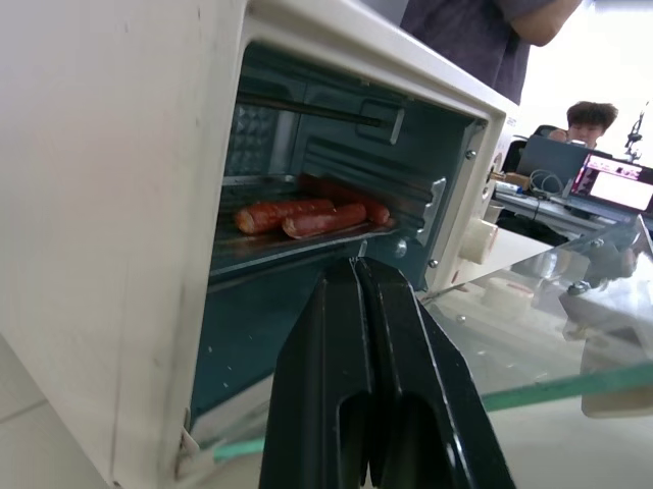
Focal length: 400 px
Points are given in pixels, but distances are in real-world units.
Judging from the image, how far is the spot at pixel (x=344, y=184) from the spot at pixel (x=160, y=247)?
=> 33.1 cm
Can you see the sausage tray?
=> yep
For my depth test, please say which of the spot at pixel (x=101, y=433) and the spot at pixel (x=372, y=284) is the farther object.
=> the spot at pixel (x=101, y=433)
